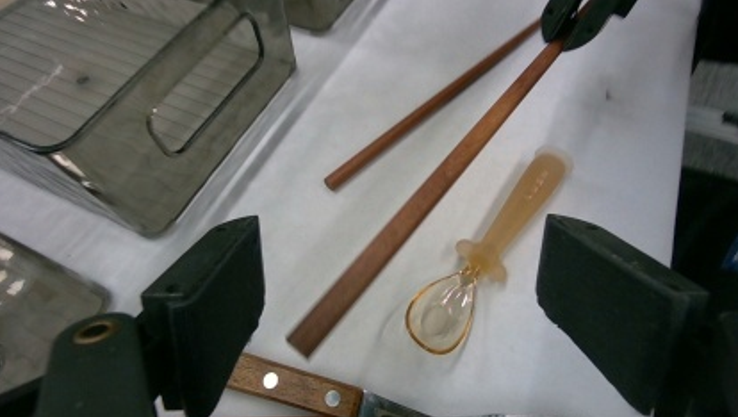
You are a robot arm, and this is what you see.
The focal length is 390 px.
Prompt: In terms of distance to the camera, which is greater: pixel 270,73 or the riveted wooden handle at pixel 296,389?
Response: Pixel 270,73.

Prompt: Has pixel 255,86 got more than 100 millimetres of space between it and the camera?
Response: Yep.

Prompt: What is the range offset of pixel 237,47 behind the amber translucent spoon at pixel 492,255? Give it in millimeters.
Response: 90 millimetres.

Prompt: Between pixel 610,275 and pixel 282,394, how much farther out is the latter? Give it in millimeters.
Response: 79 millimetres.

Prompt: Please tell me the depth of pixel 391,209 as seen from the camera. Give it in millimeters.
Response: 210 millimetres.

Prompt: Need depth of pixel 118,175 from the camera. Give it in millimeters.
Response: 164 millimetres.

